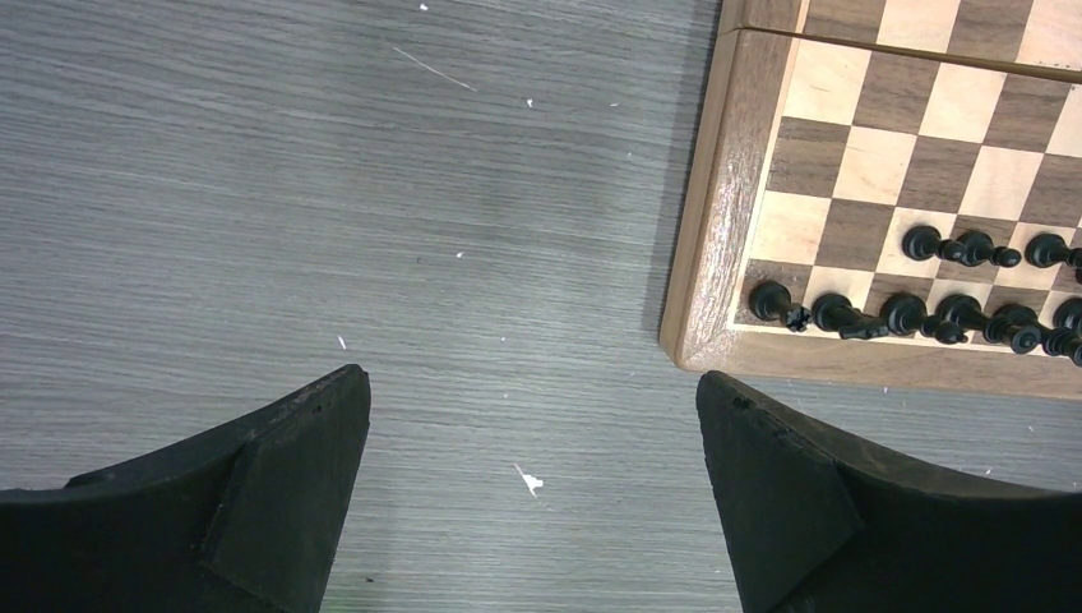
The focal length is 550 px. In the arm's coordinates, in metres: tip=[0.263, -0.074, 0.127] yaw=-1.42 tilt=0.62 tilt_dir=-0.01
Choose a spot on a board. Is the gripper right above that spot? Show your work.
Board: at (861, 143)
Where the gripper would land: (507, 284)
Gap right in the image ≈ 0.146 m
Gap up in the image ≈ 0.064 m
Image right, in the arm's axes = (cos(yaw), sin(yaw)) = (cos(-1.42), sin(-1.42)) = (0.150, -0.989)
Image up, in the arm's axes = (-sin(yaw), cos(yaw)) = (0.989, 0.150)
Move = gap right × image right + gap up × image up = 0.146 × (0.150, -0.989) + 0.064 × (0.989, 0.150) = (0.085, -0.135) m
Goal = tip + move = (0.263, -0.074) + (0.085, -0.135) = (0.348, -0.209) m
Length of the move = √(0.085² + (-0.135)²) = 0.160 m
Lined up (within 0.02 m)? 0.160 ≥ 0.02, so no
